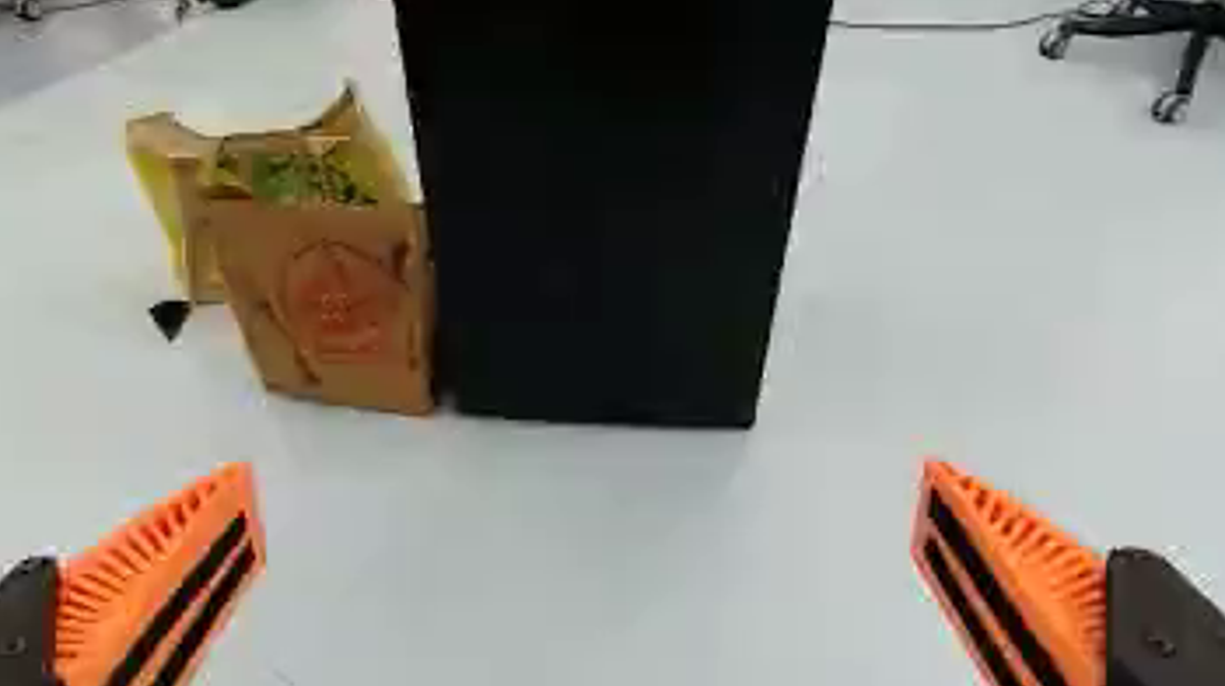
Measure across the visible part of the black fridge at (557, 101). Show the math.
True size ≈ 43.6 cm
Edge pixels: (411, 101), (810, 101)
Apparent size = 810 − 411 = 399 px
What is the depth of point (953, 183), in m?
1.728
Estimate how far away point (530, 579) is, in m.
1.046
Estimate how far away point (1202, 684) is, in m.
0.112
